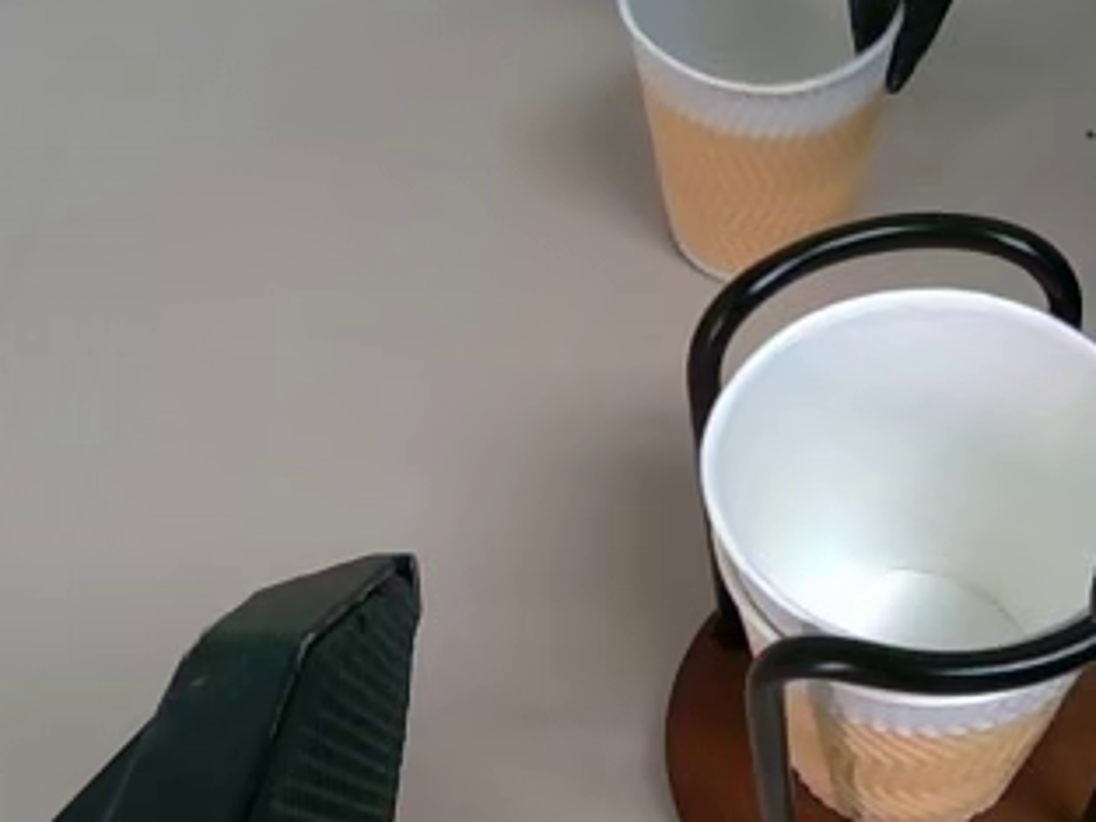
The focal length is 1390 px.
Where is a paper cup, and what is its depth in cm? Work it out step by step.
Pixel: (751, 54)
Endpoints: (645, 102), (890, 46)
Apparent span = sqrt((890 - 645)^2 + (102 - 46)^2) = 251 px
Physical span: about 5.9 cm
Depth = focal length * physical span / apparent span = 1390 * 5.9 / 251 = 32.7 cm
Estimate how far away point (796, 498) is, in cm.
26.9
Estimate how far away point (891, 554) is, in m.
0.293
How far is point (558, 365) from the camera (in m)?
0.379
